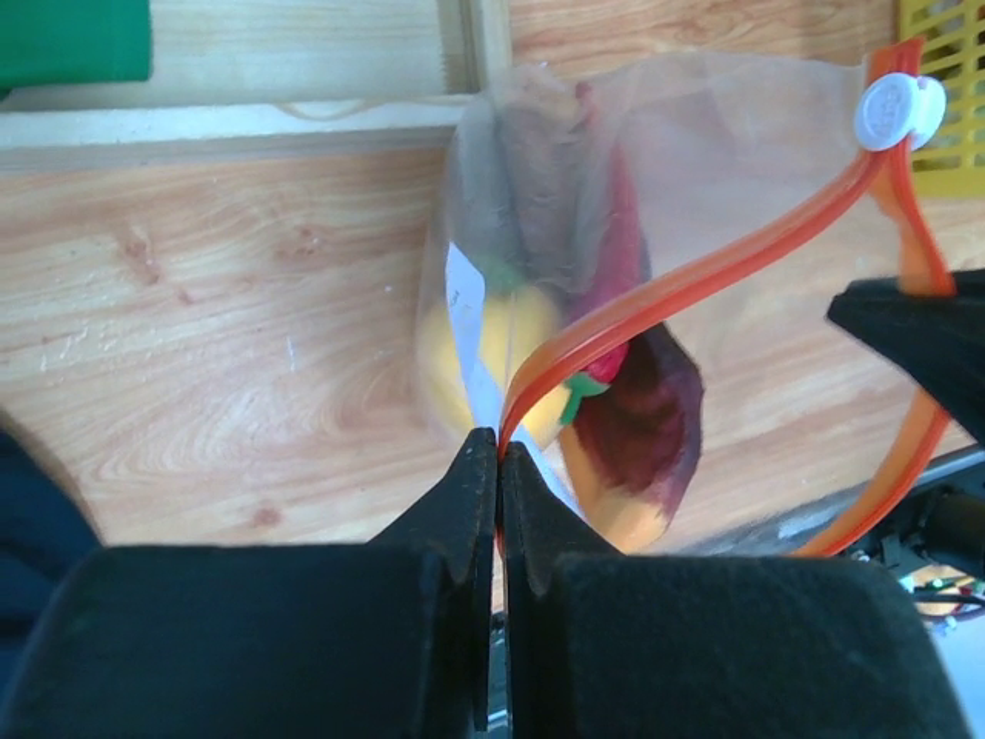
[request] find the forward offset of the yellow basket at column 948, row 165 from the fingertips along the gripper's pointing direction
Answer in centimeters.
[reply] 30.2
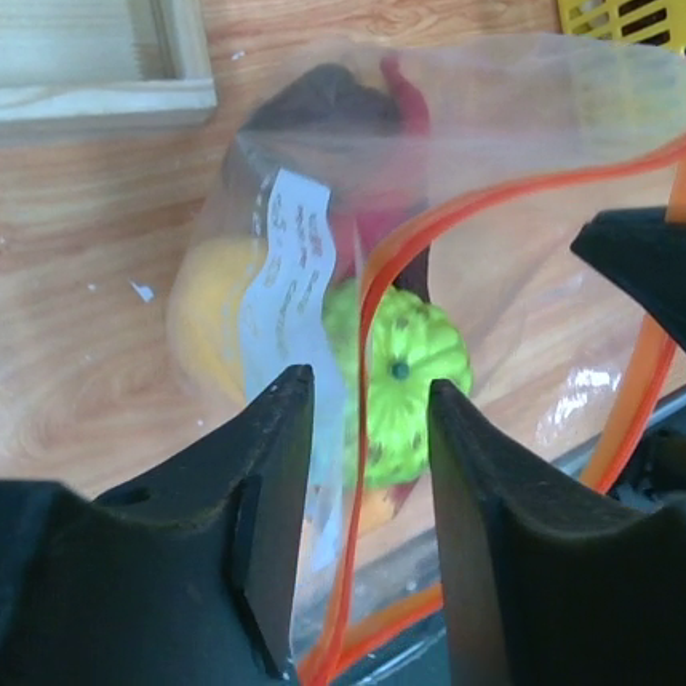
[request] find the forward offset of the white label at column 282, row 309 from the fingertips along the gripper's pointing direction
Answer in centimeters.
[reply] 4.2
